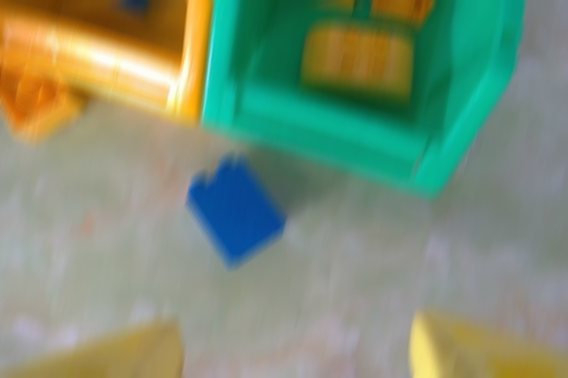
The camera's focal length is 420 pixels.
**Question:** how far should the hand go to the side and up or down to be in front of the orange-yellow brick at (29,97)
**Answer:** 13.7 centimetres left; 1.5 centimetres up.

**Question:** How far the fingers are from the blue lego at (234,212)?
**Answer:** ~10.8 centimetres.

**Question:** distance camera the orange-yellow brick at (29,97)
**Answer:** ~21.9 centimetres.

